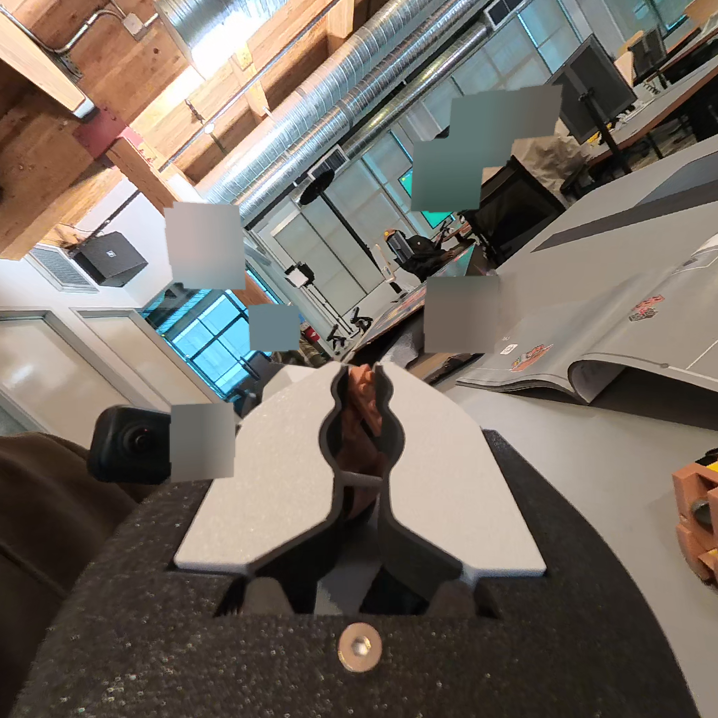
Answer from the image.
What depth would a depth sensor at the camera report for the open instruction book at (635, 330)?

206 millimeters

What depth would a depth sensor at the camera report for point (142, 148)?

3329 millimeters

What depth would a depth sensor at the camera report for point (569, 426)?

238 millimeters

What depth would a depth sensor at the camera report for point (507, 509)?

72 millimeters

